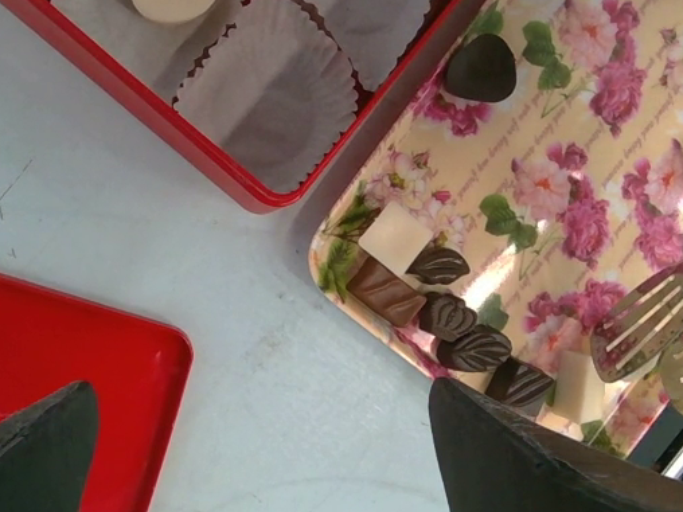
<question>Which way should a virtual pan shift the view, right or left, so that the red box seen at (73, 46) drifts toward the centre? Return JSON.</question>
<answer>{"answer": "left"}</answer>
<question>Rotating the image by a half turn, which half holds the red box seen at (73, 46), left or right? Return JSON.</question>
<answer>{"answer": "right"}</answer>
